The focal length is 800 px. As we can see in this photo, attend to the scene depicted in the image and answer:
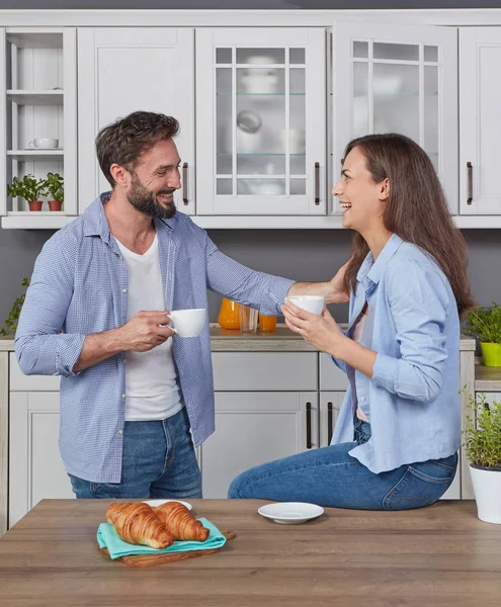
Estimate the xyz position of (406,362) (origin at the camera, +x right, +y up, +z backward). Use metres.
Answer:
(0.29, -0.11, -1.50)

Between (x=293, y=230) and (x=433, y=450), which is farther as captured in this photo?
(x=293, y=230)

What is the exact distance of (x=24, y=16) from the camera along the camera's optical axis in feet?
10.7

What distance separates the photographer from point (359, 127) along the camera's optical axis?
3164 millimetres

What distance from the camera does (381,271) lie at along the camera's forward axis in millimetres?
1639

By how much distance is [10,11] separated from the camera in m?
3.25

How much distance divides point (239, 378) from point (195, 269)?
3.28 feet

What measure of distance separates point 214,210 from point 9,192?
2.85 ft

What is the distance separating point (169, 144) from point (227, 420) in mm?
1349

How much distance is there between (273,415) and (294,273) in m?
0.79

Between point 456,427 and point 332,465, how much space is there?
0.86 ft

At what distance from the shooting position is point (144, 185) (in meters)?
2.05

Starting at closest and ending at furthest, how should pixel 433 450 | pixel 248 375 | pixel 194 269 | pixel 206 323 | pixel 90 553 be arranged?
pixel 90 553 → pixel 433 450 → pixel 206 323 → pixel 194 269 → pixel 248 375

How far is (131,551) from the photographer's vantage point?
47.4 inches

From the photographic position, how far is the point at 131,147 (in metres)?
2.07

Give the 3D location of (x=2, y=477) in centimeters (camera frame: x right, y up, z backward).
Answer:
(-97, -68, -315)

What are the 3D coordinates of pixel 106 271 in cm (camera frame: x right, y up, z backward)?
(-36, 8, -199)

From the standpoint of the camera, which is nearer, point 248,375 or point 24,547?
point 24,547

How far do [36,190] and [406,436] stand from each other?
91.9 inches

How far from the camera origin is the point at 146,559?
119 centimetres

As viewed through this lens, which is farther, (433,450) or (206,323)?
(206,323)

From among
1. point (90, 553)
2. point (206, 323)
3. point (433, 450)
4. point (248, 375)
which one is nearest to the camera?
point (90, 553)

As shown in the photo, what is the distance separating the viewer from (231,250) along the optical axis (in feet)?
12.0
